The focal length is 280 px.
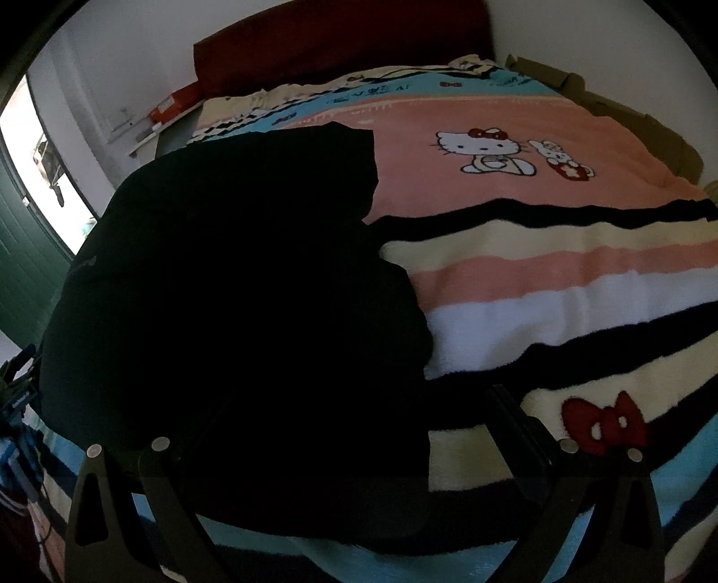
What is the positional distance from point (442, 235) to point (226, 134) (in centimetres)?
99.1

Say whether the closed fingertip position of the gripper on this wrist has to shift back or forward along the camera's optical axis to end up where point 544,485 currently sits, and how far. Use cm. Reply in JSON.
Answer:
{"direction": "back", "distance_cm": 7.6}

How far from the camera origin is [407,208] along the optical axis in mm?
298

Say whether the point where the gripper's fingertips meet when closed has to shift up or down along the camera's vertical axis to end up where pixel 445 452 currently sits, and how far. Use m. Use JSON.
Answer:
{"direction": "down", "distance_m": 0.050}

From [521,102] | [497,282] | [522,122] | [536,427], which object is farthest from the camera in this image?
[521,102]

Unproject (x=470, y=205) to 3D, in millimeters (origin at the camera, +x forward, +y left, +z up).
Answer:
(279, -117, 112)

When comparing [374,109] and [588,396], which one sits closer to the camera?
[588,396]

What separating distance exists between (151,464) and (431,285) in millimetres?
214

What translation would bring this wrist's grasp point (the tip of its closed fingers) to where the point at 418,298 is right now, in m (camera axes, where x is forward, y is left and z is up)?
(0.087, -0.041, 0.043)

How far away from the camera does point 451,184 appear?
12.41 inches

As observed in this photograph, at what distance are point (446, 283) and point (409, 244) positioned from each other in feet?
0.201

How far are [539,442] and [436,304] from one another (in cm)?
14.9

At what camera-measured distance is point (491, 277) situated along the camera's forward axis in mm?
214

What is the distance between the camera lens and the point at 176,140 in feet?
3.185

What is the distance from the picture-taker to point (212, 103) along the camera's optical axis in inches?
37.28

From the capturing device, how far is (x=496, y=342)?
182 mm

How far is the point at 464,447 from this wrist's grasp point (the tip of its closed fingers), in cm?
7.7

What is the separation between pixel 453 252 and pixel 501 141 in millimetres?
316

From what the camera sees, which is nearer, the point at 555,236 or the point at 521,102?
the point at 555,236

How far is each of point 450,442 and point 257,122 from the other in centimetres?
106.0

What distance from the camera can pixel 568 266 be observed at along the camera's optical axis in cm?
20.3

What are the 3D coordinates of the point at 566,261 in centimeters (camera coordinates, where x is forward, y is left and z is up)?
(20.7, -18.8, 4.2)

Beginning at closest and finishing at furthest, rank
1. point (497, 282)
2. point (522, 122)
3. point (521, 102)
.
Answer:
point (497, 282) → point (522, 122) → point (521, 102)

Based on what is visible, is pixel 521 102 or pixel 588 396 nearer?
pixel 588 396

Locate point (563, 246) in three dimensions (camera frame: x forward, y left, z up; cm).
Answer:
(21.9, -19.7, 5.9)

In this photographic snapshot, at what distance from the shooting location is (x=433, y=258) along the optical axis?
0.240 meters

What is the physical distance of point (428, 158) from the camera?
14.54 inches
